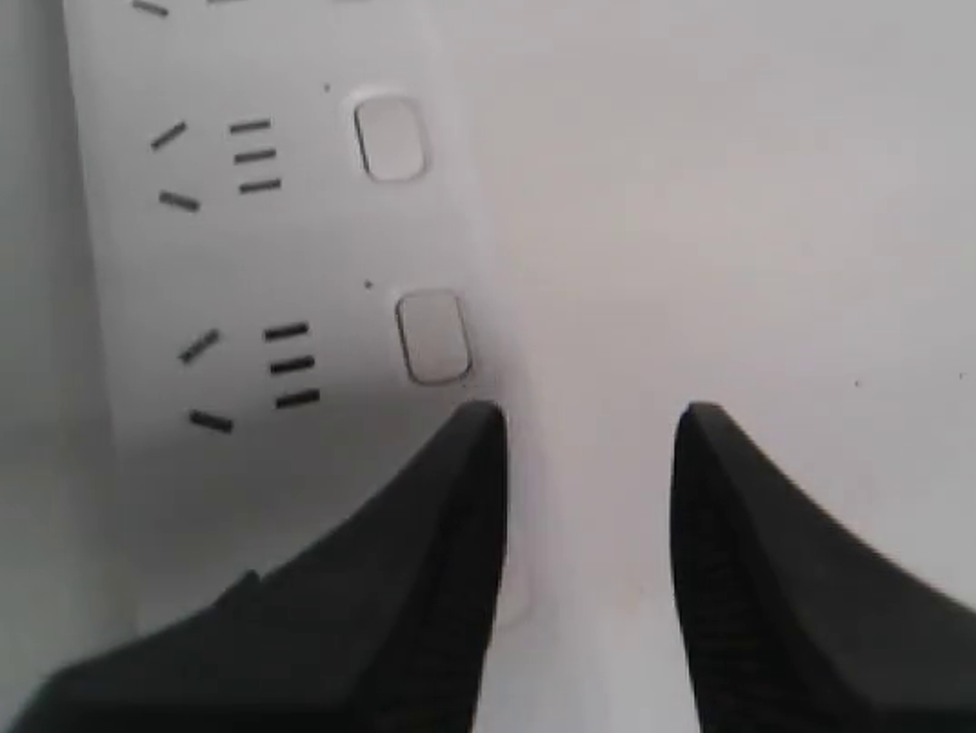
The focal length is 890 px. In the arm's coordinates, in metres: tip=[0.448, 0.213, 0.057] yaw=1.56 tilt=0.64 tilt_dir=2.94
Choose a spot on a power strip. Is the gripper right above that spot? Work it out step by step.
Power strip: pixel (300, 317)
Spot straight below the gripper: (542, 510)
Offset right in the picture ~ -0.046 m
Offset up in the picture ~ 0.034 m
Picture right, in the arm's axes = (cos(yaw), sin(yaw)) = (cos(1.56), sin(1.56)) = (0.011, 1.000)
Picture up, in the arm's axes = (-sin(yaw), cos(yaw)) = (-1.000, 0.011)
Move = offset right * picture right + offset up * picture up = -0.046 * (0.011, 1.000) + 0.034 * (-1.000, 0.011) = (-0.035, -0.046) m
Target = tip + move = (0.448, 0.213) + (-0.035, -0.046) = (0.413, 0.167) m
Distance to move = sqrt((-0.035)**2 + (-0.046)**2) = 0.058 m
Lined up (within 0.02 m)? 0.058 >= 0.02, so no
